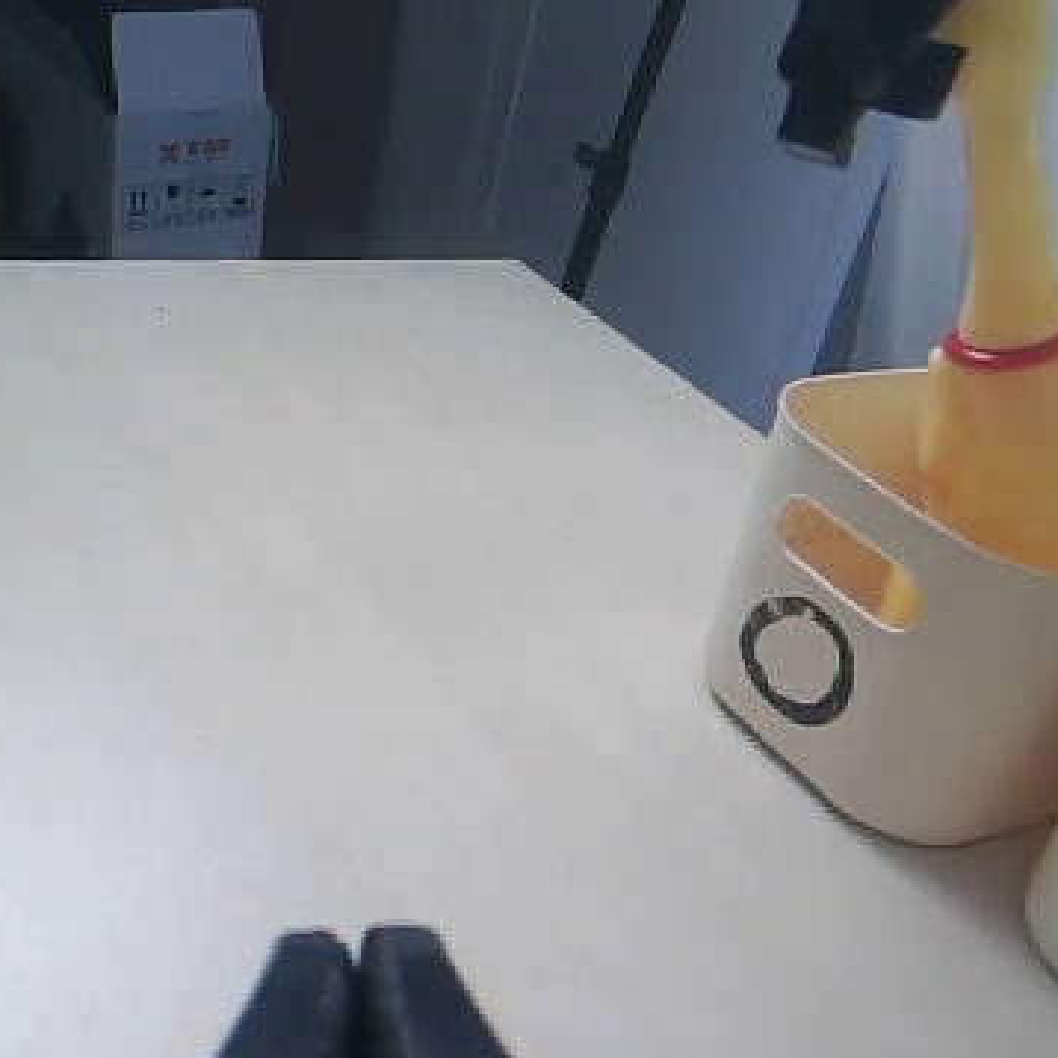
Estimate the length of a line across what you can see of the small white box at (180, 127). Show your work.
True span ~ 32.2 cm
Edge pixels: (25, 127), (273, 127)
Span in the image = 273 - 25 = 248 px
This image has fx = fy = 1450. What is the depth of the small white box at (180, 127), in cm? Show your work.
Depth = focal length * true span / span in the image = 1450 * 32.2 / 248 = 188.3 cm
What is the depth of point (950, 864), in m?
0.62
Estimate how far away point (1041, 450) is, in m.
0.57
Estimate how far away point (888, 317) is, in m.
1.25
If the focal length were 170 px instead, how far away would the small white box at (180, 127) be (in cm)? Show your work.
Depth = focal length * true span / span in the image = 170 * 32.2 / 248 = 22.1 cm
